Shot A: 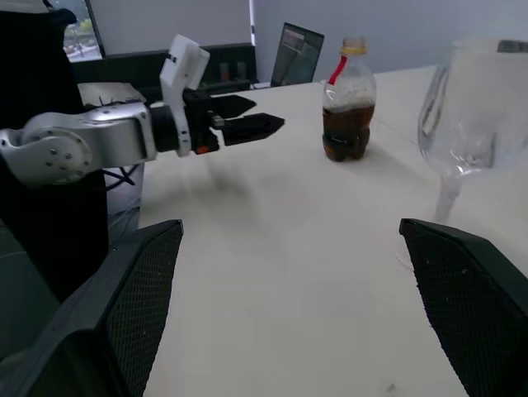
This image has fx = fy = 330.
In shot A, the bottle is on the right.
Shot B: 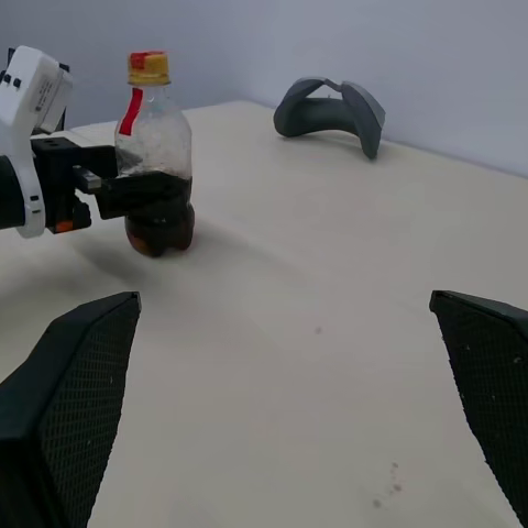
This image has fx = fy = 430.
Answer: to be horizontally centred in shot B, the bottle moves right.
